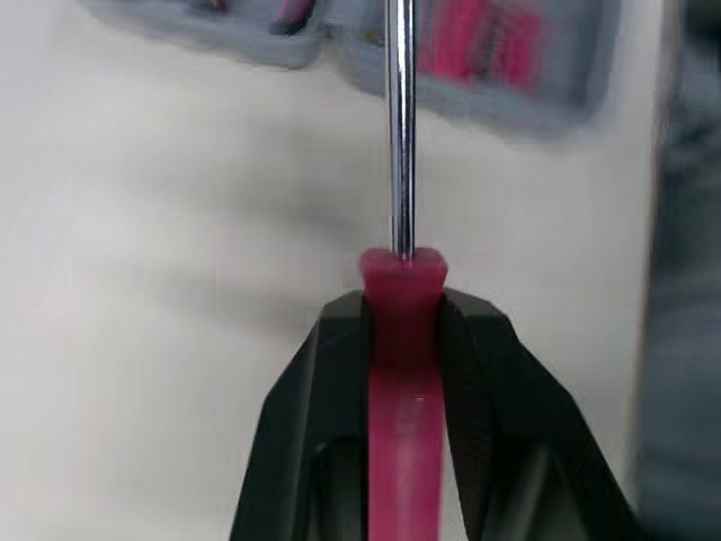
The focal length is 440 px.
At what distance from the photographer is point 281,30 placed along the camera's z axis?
0.193m

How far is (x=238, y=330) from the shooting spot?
169 millimetres

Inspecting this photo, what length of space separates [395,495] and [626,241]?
0.467 feet

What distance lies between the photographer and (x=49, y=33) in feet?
0.668

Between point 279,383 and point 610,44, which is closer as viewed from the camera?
point 279,383

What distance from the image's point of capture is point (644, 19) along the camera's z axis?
0.690 feet

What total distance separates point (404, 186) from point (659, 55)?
0.193 metres

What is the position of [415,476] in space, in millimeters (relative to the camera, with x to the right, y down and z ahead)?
(12, 48, 101)

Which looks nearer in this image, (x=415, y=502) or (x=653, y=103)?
(x=415, y=502)

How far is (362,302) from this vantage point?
0.292ft

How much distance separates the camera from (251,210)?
18.2 centimetres

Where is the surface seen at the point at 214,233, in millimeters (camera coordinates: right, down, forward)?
(-59, -13, 180)

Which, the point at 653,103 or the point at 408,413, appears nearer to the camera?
the point at 408,413

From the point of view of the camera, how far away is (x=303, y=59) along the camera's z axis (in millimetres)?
196

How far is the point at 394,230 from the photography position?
0.093 m

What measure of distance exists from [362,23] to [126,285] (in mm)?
146

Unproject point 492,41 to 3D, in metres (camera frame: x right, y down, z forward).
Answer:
(0.058, -0.099, 0.194)

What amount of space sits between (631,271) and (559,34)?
4.39 inches

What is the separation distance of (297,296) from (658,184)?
6.31 inches

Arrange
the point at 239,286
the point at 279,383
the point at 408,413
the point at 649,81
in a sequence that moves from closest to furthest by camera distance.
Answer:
the point at 279,383 < the point at 408,413 < the point at 239,286 < the point at 649,81

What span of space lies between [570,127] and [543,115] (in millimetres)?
13

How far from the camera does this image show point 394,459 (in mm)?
100

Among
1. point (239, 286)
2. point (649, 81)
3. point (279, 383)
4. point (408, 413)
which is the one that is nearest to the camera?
point (279, 383)
